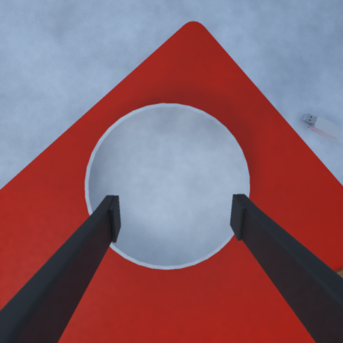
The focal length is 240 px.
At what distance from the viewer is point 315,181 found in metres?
0.259

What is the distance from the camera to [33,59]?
22.2cm

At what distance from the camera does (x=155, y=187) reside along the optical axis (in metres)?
0.233

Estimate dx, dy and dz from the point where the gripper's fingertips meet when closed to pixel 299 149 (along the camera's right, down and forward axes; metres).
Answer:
(0.137, -0.049, 0.104)

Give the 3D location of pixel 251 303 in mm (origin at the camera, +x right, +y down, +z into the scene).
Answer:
(85, 140, 250)

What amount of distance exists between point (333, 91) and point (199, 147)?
0.552ft

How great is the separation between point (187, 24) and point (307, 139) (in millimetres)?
176

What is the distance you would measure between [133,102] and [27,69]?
10.3 cm

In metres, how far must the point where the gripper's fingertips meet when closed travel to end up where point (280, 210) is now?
0.154

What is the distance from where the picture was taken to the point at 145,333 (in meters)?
0.236

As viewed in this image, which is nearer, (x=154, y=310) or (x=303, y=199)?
(x=154, y=310)

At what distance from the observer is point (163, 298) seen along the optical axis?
0.238 m

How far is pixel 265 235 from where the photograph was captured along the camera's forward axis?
114 millimetres

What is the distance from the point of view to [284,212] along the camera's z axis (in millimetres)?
255

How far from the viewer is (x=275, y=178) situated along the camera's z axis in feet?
0.831

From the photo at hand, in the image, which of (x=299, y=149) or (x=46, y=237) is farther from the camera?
(x=299, y=149)

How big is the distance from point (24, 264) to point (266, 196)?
0.249 metres

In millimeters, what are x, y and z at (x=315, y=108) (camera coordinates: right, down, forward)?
(159, -69, 260)

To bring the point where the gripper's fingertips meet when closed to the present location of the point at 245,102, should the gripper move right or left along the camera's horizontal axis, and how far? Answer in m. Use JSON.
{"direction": "right", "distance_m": 0.076}

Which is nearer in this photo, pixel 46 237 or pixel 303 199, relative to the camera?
pixel 46 237

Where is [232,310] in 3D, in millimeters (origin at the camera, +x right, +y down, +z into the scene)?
(64, 146, 248)

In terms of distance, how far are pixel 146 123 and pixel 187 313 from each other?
7.70 inches

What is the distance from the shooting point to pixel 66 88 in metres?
0.226

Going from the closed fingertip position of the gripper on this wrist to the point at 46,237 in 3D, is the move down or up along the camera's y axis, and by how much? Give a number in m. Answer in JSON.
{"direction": "down", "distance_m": 0.038}

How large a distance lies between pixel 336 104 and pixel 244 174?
147mm
